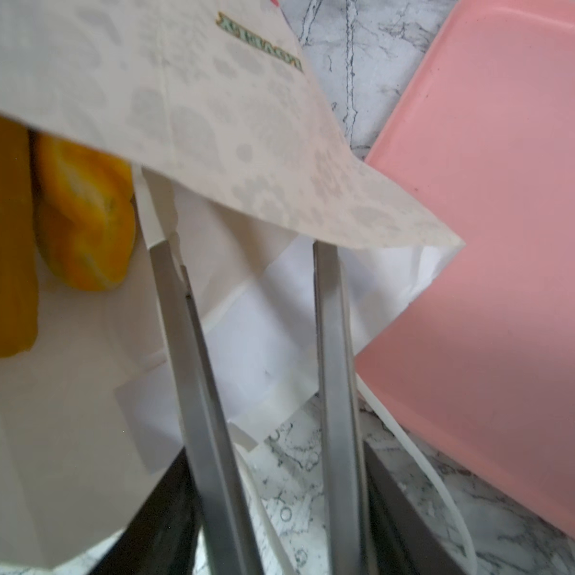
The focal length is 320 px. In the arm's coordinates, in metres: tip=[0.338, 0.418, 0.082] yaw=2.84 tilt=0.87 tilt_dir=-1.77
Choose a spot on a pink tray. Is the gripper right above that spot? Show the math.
Pink tray: at (566, 362)
Going straight down, the gripper lands at: (293, 445)
Error right in the image ≈ 0.129 m
Error up in the image ≈ 0.033 m
Image right, in the arm's axes = (cos(yaw), sin(yaw)) = (cos(2.84), sin(2.84)) = (-0.955, 0.297)
Image up, in the arm's axes = (-sin(yaw), cos(yaw)) = (-0.297, -0.955)
Move = error right * image right + error up * image up = 0.129 * (-0.955, 0.297) + 0.033 * (-0.297, -0.955) = (-0.133, 0.007) m
Goal = tip + move = (0.338, 0.418) + (-0.133, 0.007) = (0.205, 0.425) m
Distance to move = sqrt((-0.133)^2 + 0.007^2) = 0.133 m
Lined up (within 0.02 m)? 0.133 >= 0.02, so no
